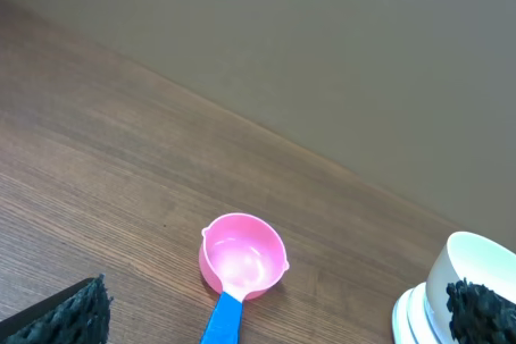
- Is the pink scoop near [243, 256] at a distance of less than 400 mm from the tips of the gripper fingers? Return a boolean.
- True
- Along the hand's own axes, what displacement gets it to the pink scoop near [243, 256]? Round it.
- In the gripper's own frame, the offset from the fingertips to the pink scoop near [243, 256] is 4 cm left, 15 cm down and 20 cm forward.
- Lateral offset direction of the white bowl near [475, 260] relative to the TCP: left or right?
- The lateral correction needed for the white bowl near [475, 260] is to the right.
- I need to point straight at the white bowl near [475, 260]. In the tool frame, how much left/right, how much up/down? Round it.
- Aligning the claw with the white bowl near [475, 260] in the gripper frame takes 19 cm right and 18 cm down.
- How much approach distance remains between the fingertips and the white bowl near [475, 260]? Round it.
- For the fingertips to be even with the white bowl near [475, 260], the arm must advance 23 cm.
